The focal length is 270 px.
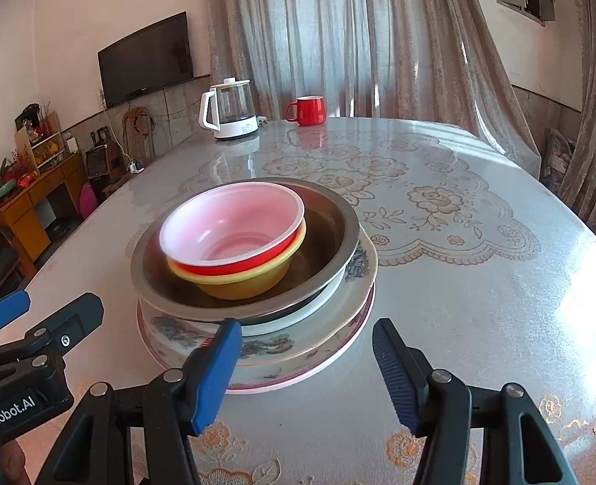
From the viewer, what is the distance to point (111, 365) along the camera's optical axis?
0.175 m

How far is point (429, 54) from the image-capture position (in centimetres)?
129.9

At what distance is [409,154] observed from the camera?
510mm

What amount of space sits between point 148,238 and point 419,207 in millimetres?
322

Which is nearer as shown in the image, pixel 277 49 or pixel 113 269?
pixel 113 269

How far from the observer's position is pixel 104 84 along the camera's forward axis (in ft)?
5.426

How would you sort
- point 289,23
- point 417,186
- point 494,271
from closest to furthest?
point 494,271 → point 417,186 → point 289,23

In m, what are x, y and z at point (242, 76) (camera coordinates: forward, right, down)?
(1.656, -0.412, -1.205)

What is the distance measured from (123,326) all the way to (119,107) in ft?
8.330

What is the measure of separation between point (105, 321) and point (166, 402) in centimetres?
22.6

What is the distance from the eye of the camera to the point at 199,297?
181mm

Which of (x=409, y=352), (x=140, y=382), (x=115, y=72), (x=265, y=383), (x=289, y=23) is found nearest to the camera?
(x=409, y=352)

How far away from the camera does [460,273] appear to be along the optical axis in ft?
0.761

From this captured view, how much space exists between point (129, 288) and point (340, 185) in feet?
1.065

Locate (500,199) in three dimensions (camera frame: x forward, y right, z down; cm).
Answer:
(34.7, 33.0, -7.3)

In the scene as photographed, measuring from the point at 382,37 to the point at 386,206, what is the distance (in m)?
1.736

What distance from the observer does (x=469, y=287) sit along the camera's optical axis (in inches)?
8.49

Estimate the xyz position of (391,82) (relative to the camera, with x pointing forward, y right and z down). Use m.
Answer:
(1.553, 0.637, -1.123)

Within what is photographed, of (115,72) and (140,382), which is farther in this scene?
(115,72)

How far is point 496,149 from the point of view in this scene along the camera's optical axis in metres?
1.376

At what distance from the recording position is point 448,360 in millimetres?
163

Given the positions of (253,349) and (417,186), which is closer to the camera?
(253,349)

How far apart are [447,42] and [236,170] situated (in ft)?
5.716
